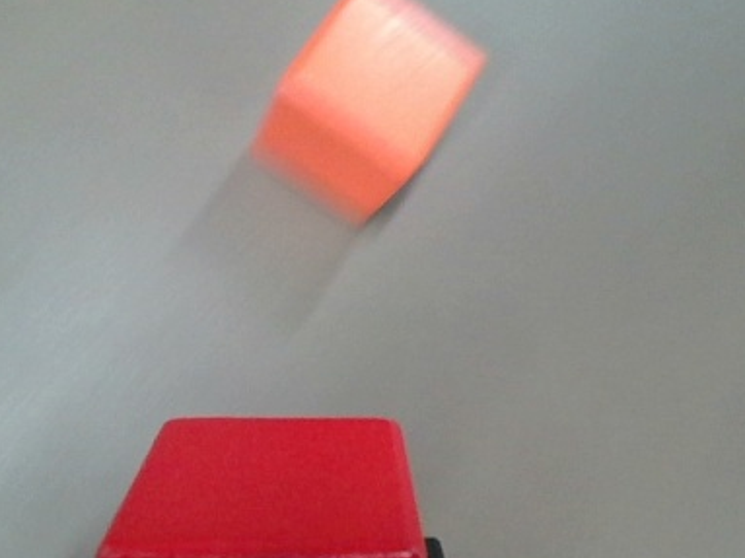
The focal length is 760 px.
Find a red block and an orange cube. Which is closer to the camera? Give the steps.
Red block: at (265, 557), depth ≈ 11.1 cm
Orange cube: at (368, 98), depth ≈ 22.5 cm
Compare the depths: 11.1 < 22.5
Answer: red block
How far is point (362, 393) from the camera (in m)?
0.251
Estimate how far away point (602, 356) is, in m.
0.281
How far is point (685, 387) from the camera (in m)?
0.288
